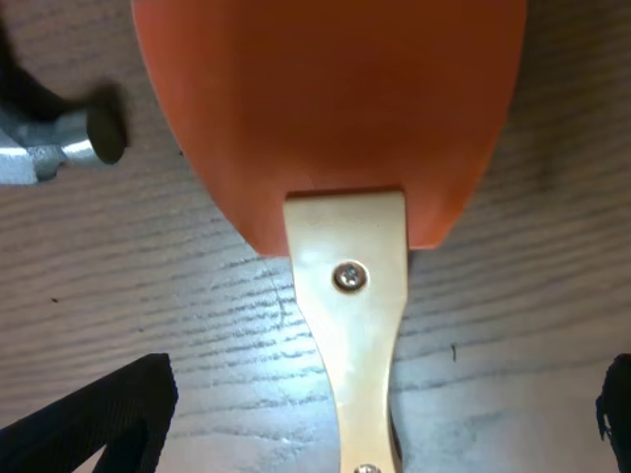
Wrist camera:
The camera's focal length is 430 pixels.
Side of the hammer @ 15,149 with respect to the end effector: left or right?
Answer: left
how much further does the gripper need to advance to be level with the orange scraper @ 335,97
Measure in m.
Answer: 0.042
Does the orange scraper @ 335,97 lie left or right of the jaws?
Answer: left
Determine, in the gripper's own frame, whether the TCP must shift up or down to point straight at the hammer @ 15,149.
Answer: up
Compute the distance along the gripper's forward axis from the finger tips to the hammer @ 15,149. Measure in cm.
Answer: 4.1
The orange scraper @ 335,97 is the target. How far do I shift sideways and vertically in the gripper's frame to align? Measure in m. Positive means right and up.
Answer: [-0.010, 0.058]
